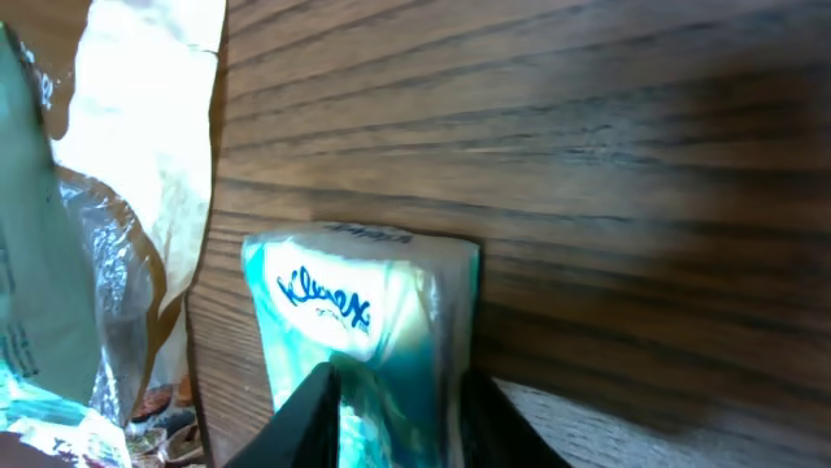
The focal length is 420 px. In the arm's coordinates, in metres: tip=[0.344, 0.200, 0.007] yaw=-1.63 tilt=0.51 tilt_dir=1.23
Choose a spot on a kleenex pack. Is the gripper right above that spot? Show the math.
Kleenex pack: pixel (352, 306)
Going straight down, the gripper lands at: (410, 386)
Gap right in the picture ~ -0.011 m
Gap up in the picture ~ 0.020 m
Picture right, in the arm's axes = (cos(yaw), sin(yaw)) = (cos(-1.63), sin(-1.63)) = (-0.059, -0.998)
Picture up, in the arm's axes = (-sin(yaw), cos(yaw)) = (0.998, -0.059)
Move = gap right * picture right + gap up * picture up = -0.011 * (-0.059, -0.998) + 0.020 * (0.998, -0.059) = (0.021, 0.010) m
Goal = tip + move = (0.344, 0.200) + (0.021, 0.010) = (0.365, 0.210) m
Length of the move = sqrt(0.021**2 + 0.010**2) = 0.023 m
Lined up (within 0.02 m)? 0.023 >= 0.02, so no
